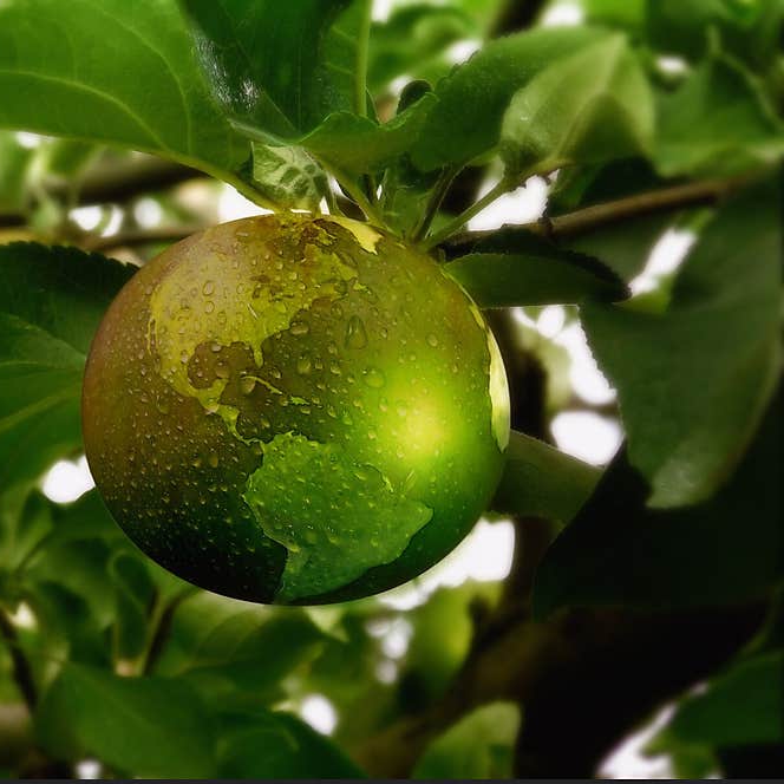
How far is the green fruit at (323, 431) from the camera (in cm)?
48.4
